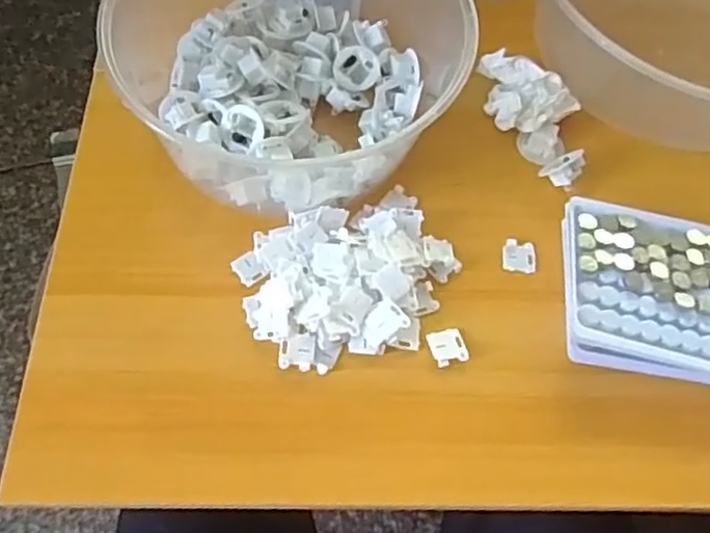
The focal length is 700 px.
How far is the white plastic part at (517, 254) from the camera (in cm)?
44.0
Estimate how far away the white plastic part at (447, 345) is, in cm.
40.5
